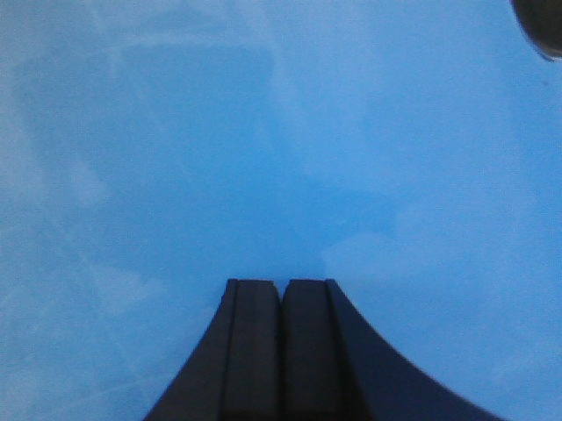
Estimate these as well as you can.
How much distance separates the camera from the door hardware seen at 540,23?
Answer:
approximately 5 in
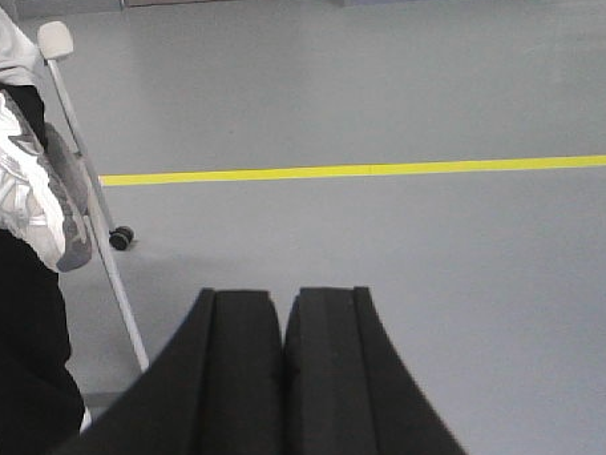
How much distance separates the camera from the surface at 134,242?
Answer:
approximately 68 in
